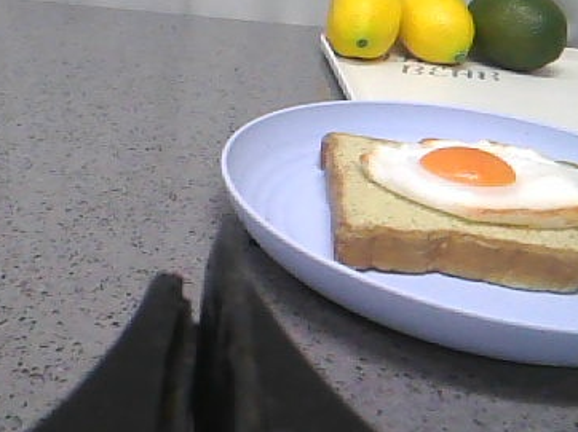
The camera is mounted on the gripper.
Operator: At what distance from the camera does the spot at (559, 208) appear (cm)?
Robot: 33.6
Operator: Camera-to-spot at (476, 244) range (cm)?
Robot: 32.1
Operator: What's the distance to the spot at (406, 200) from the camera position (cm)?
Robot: 34.1
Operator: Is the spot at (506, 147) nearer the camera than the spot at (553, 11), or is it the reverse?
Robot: spot at (506, 147)
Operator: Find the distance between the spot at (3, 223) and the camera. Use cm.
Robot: 33.2
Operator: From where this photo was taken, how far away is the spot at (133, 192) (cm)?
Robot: 37.9
